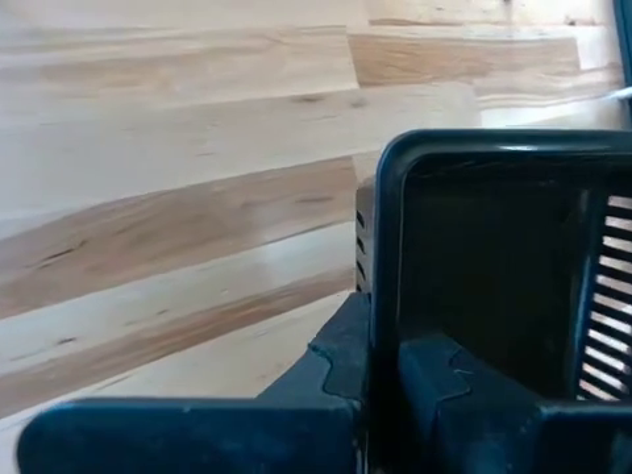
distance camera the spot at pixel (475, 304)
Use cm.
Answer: 15.7
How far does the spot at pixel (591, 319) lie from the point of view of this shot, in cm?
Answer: 15.8
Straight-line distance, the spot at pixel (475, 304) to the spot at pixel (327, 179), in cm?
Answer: 15.4
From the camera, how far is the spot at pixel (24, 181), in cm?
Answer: 21.0
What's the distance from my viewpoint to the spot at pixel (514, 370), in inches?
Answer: 6.3
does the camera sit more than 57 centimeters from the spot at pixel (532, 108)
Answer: No.
